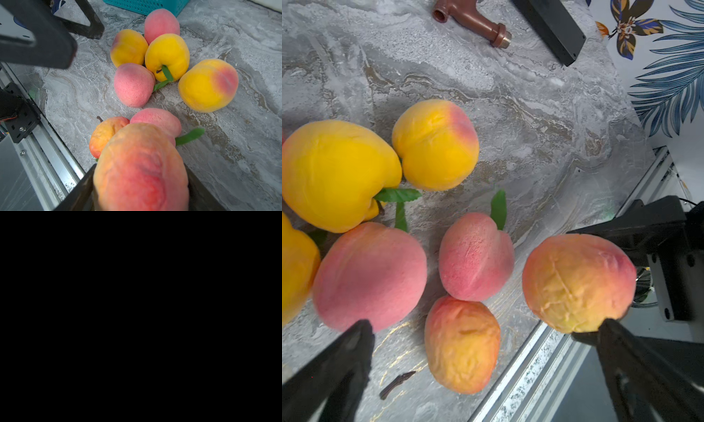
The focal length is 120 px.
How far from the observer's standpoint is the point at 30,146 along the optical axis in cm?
27.3

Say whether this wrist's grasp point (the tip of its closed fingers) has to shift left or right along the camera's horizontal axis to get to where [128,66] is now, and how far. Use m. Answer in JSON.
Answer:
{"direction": "left", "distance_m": 0.022}

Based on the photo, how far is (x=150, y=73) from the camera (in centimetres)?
21.2

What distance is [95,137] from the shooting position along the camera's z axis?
0.573 ft

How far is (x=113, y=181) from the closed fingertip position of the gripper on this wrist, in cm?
3.7

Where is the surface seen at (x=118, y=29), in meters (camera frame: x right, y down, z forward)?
(-0.068, -0.211, 0.349)

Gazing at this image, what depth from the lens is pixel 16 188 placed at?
24.4 cm

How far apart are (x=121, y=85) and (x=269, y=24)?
1.078ft

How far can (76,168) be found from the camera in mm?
235

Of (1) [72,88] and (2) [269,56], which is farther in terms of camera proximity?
(1) [72,88]

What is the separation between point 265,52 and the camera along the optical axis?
22.7cm

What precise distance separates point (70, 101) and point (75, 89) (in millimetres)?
31

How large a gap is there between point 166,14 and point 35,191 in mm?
415

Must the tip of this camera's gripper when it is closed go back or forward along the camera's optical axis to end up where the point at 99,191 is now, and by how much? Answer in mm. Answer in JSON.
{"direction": "back", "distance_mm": 31}

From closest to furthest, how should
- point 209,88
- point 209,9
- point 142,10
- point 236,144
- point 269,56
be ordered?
point 209,88 < point 236,144 < point 269,56 < point 209,9 < point 142,10

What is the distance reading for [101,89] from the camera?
0.29 metres

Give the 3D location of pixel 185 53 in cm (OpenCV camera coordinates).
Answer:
(7.4, -8.2, 19.8)

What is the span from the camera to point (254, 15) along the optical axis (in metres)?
0.26

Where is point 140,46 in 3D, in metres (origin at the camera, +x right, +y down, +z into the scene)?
(-0.002, -0.108, 0.229)

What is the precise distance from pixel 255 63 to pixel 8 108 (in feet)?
1.82

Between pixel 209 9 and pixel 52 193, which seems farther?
pixel 209 9

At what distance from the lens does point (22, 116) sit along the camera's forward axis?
30.0cm

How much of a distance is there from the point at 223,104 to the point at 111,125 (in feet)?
0.54

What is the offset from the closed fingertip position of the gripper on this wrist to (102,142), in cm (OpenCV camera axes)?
(-5.4, 0.0, 7.3)

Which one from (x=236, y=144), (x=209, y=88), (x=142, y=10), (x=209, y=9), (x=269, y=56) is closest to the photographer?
(x=209, y=88)

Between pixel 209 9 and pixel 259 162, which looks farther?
pixel 209 9

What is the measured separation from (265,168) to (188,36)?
0.889 feet
